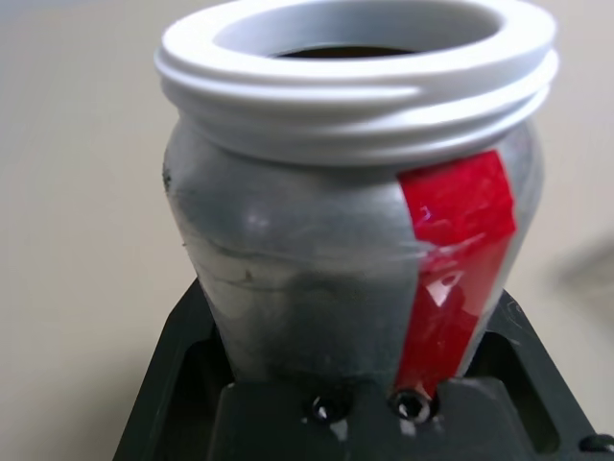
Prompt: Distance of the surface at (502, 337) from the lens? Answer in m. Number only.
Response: 0.08

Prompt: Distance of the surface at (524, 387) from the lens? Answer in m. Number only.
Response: 0.07

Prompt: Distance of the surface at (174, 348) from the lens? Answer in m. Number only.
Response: 0.08

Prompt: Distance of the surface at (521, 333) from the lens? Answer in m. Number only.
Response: 0.08

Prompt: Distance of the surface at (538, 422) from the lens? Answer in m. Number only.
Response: 0.07

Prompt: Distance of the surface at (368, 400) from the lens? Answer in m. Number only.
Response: 0.06

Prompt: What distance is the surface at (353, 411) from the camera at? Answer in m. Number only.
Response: 0.06

